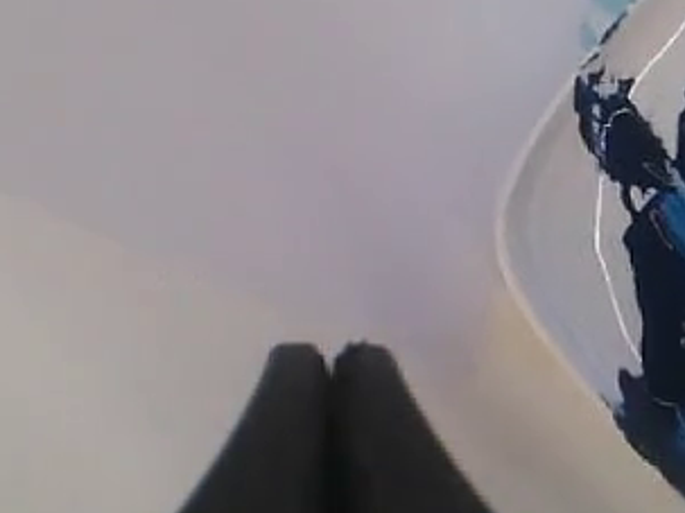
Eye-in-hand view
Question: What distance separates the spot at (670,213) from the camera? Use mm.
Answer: 374 mm

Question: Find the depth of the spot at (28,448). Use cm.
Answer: 31.3 cm

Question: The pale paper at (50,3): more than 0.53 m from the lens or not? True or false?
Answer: False

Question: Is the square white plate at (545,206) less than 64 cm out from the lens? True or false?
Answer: True

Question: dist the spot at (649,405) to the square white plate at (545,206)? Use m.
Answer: 0.068 m

